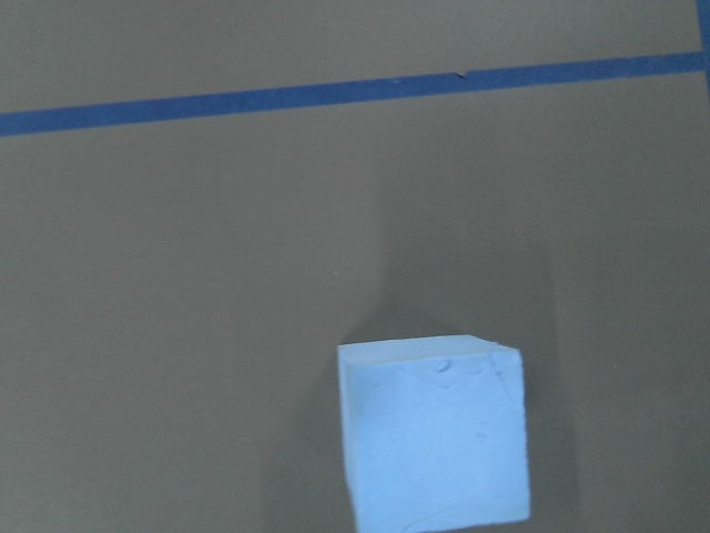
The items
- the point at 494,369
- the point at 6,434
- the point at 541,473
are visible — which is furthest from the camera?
the point at 541,473

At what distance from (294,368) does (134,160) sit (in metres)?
0.121

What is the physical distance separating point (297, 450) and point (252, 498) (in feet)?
0.099

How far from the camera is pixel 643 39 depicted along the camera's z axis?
0.866 feet

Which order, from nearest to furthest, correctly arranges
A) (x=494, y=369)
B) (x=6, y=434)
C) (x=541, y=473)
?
(x=494, y=369) → (x=6, y=434) → (x=541, y=473)

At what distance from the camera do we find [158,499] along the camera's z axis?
0.772ft

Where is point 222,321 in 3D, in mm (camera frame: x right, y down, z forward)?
(-62, 25, 239)

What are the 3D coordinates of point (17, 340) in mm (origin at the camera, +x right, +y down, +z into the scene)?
(-151, 32, 229)

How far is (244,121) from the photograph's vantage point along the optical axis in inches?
9.50

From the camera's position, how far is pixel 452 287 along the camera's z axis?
25.2 cm

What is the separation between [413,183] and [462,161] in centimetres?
2.7

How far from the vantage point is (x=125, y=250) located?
9.24 inches

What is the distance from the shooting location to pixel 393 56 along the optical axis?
0.820ft

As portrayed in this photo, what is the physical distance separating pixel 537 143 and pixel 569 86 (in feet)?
0.113

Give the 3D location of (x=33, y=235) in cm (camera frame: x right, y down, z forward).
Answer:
(-14.4, -1.5, 23.0)

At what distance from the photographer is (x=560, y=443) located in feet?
0.844

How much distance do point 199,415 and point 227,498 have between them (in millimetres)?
41

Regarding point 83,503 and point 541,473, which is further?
point 541,473

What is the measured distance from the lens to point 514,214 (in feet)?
0.840

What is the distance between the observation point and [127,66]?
235mm

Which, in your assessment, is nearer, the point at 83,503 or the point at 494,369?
the point at 494,369

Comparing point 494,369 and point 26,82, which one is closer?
point 494,369

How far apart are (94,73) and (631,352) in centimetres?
29.1
